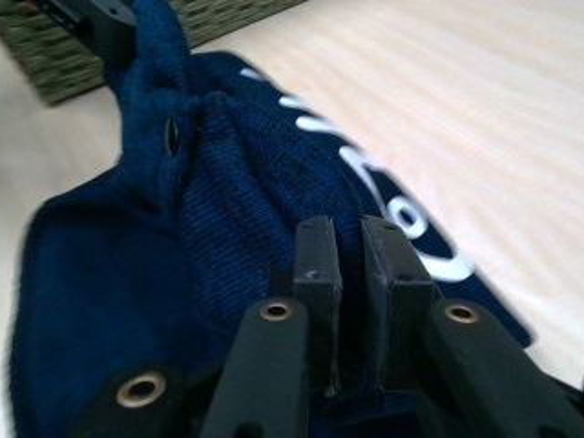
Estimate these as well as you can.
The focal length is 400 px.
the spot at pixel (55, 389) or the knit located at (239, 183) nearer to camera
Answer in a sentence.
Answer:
For the spot at pixel (55, 389) versus the knit located at (239, 183), closer to the camera is the knit located at (239, 183).
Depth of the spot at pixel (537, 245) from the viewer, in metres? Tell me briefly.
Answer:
The depth of the spot at pixel (537, 245) is 0.204 m.
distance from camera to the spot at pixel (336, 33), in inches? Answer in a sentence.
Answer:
Along the camera's viewing axis, the spot at pixel (336, 33) is 13.8 in out.
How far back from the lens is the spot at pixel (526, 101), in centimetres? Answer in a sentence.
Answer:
In this image, the depth of the spot at pixel (526, 101) is roughly 27.4 cm.
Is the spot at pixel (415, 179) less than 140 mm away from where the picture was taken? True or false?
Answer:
false
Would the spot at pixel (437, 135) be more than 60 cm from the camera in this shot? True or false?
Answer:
false
